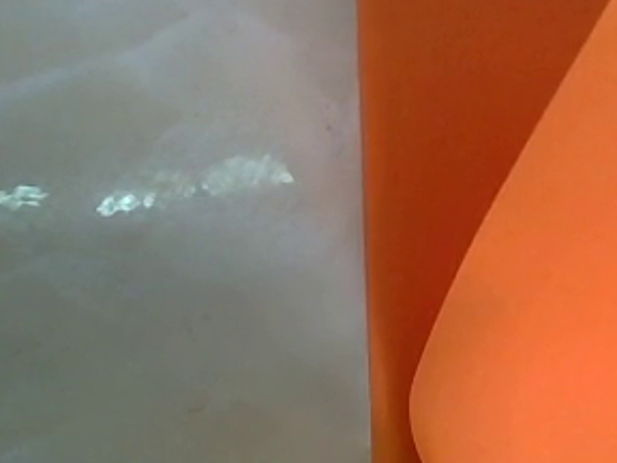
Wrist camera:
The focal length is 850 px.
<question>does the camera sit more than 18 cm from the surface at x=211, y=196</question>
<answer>no</answer>
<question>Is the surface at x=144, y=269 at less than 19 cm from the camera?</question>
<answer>yes</answer>
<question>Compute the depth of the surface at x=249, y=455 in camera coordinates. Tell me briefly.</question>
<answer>Looks like 8.3 cm.</answer>
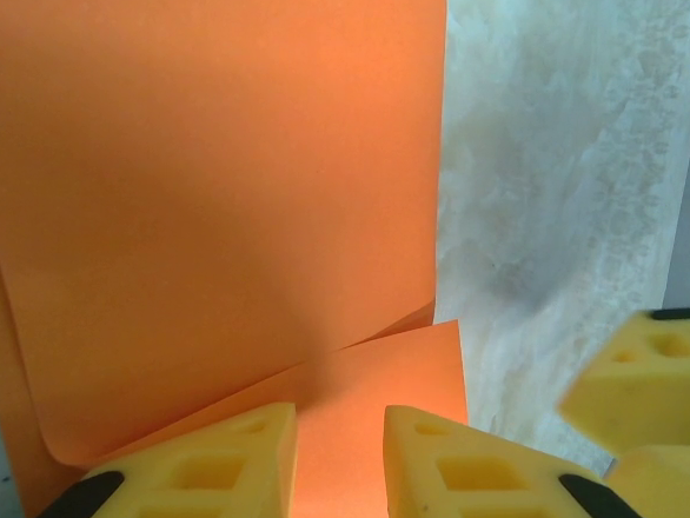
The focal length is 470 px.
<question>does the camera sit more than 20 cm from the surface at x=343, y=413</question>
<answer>no</answer>
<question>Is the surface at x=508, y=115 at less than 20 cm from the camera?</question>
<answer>yes</answer>
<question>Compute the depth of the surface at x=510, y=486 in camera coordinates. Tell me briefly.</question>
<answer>Looks like 6.8 cm.</answer>
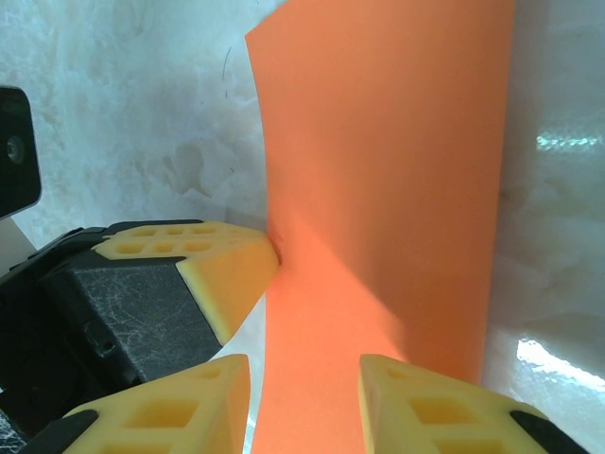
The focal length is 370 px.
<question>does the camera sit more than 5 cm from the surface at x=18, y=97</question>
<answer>yes</answer>
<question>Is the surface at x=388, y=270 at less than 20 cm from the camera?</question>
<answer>yes</answer>
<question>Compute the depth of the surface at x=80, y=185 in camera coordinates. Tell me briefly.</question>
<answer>Looks like 30.4 cm.</answer>
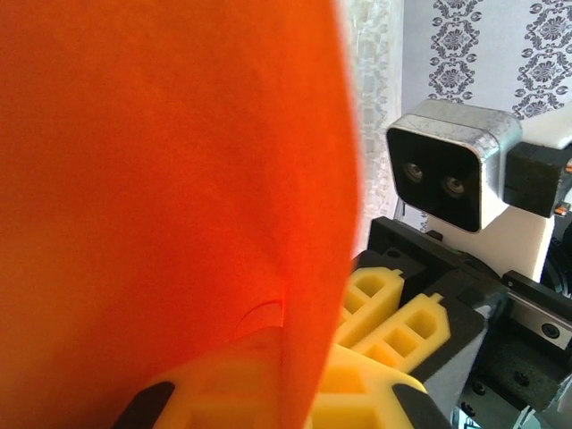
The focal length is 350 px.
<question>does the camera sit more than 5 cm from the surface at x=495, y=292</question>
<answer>yes</answer>
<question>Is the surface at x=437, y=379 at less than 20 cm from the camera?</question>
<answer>yes</answer>
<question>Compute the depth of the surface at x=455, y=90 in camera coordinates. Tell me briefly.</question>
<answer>Looks like 60.0 cm.</answer>
